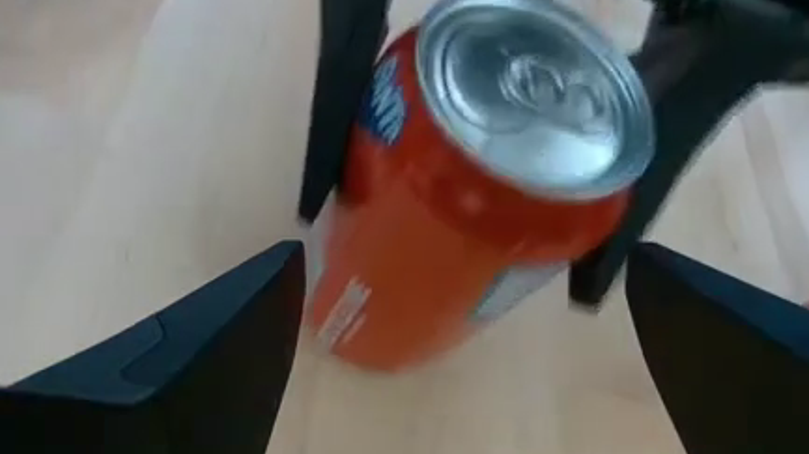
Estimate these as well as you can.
Question: What's the z-distance of the can at (546,96) from the camera, in centimetres?
Answer: 12.4

Question: Estimate the can at (546,96)'s real width, not how big it looks in the image. Measure in centimetres.
Answer: 5.5

